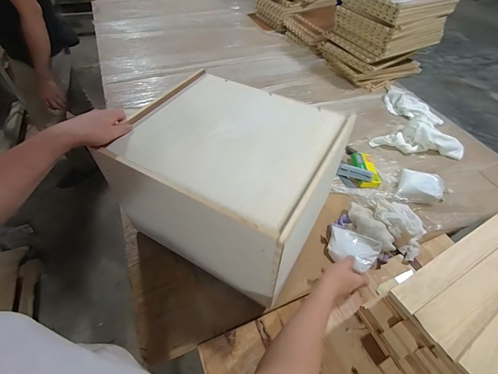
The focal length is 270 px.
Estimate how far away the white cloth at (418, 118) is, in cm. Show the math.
Edge pixels: (389, 89), (461, 158)
Real size ~ 36.7 cm
Size in pixels = sqrt((461 - 389)**2 + (158 - 89)**2) = 100 px
Distance from the camera = focal length * real size / size in pixels = 270 * 36.7 / 100 = 99.1 cm
